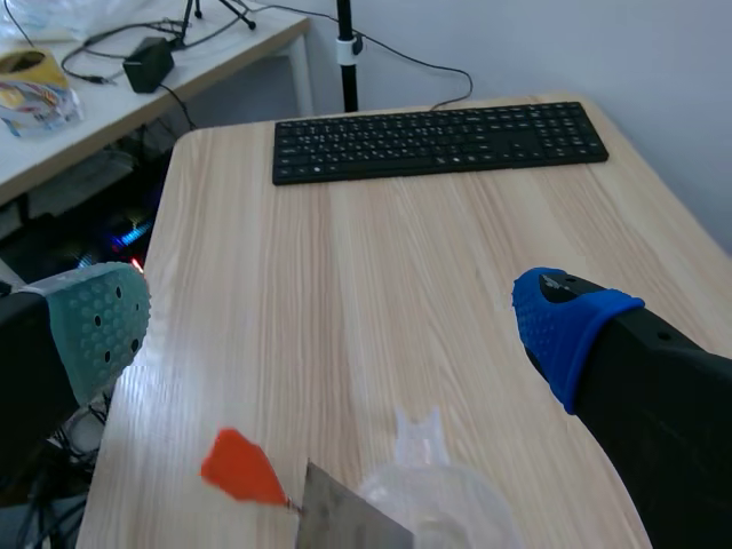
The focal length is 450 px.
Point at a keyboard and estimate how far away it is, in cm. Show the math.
Pixel: (440, 140)
Endpoints: (273, 153), (594, 129)
Span in the image = √((594 − 273)² + (153 − 129)²) = 322 px
Real span ≈ 41.5 cm
Depth = focal length × real span ÷ span in the image = 450 × 41.5 ÷ 322 = 58.0 cm
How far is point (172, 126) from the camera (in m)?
1.048
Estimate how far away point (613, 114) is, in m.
0.638
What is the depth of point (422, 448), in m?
0.340
